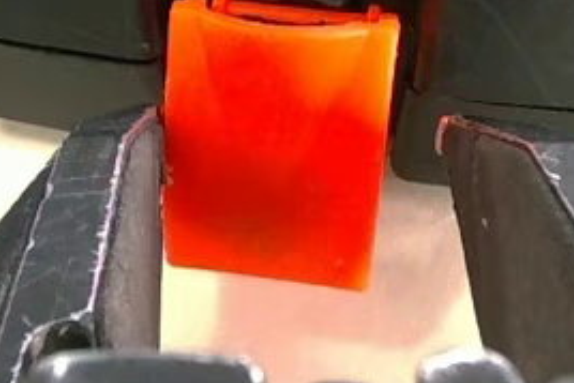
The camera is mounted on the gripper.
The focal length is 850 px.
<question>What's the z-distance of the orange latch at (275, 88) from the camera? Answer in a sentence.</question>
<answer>In this image, the depth of the orange latch at (275, 88) is roughly 0.107m.</answer>
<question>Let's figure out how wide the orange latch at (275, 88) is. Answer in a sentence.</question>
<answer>The orange latch at (275, 88) has a width of 0.028m.</answer>
